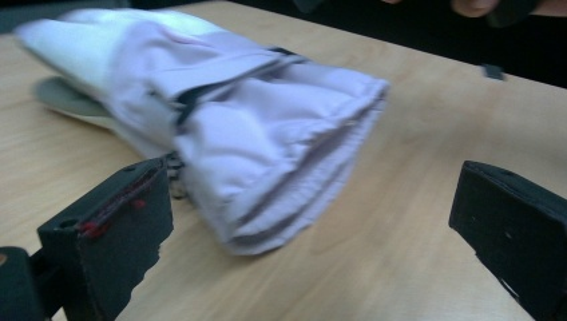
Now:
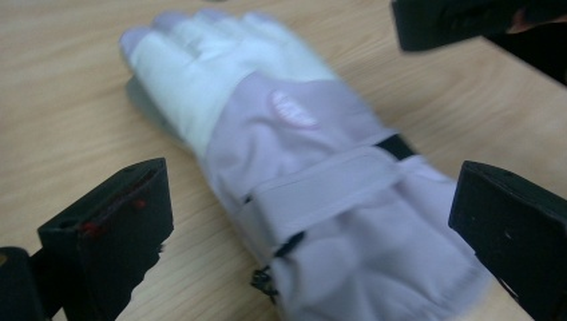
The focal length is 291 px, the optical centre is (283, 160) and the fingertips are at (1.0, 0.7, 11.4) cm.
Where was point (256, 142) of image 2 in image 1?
[153, 62]
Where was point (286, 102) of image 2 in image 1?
[178, 31]
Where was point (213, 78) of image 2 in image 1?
[107, 31]
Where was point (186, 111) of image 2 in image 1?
[82, 57]
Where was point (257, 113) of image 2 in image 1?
[150, 37]
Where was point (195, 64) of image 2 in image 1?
[90, 26]
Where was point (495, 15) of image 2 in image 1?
out of view
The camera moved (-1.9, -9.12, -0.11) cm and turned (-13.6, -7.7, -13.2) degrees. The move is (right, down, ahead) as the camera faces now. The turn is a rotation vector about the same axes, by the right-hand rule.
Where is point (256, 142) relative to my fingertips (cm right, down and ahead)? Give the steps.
Same point in image 1: (153, 62)
Lens distortion: small
Without the rotation = (153, 62) rotated by (13.6, 7.7, 13.2) degrees = (220, -42)
Parallax in y = -42 - 142 = -184 px
Pixels from centre = -42 - 160 = -202 px
Depth = (focal length * move down - pixels from centre * move ahead) / parallax = (291 * (-9.12) - (-202) * (-0.11)) / (-184) = (-2653.92 - 22.22) / (-184) = -2676.14 / (-184) = 14.5 cm
Right of the camera = (x - centre x) * depth / focal length = (256 - 283) * 14.5 / 291 = -1.3 cm
Down from the camera = (y - centre y) * depth / focal length = (142 - 160) * 14.5 / 291 = -0.9 cm
From the fingertips = (right, down, depth) - fingertips = (-1.3, -0.9, 14.5) - (1.0, 0.7, 11.4) = (-2.3, -1.6, 3.1) cm
Between the fingers? no
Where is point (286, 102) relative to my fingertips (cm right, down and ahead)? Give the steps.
Same point in image 1: (178, 31)
Lens distortion: small
Without the rotation = (178, 31) rotated by (13.6, 7.7, 13.2) degrees = (251, -76)
Parallax in y = -76 - 102 = -178 px
Pixels from centre = -76 - 160 = -236 px
Depth = (focal length * move down - pixels from centre * move ahead) / parallax = (291 * (-9.12) - (-236) * (-0.11)) / (-178) = (-2653.92 - 25.96) / (-178) = -2679.88 / (-178) = 15.1 cm
Right of the camera = (x - centre x) * depth / focal length = (286 - 283) * 15.1 / 291 = 0.2 cm
Down from the camera = (y - centre y) * depth / focal length = (102 - 160) * 15.1 / 291 = -3.0 cm
From the fingertips = (right, down, depth) - fingertips = (0.2, -3.0, 15.1) - (1.0, 0.7, 11.4) = (-0.8, -3.7, 3.7) cm
Between the fingers? no
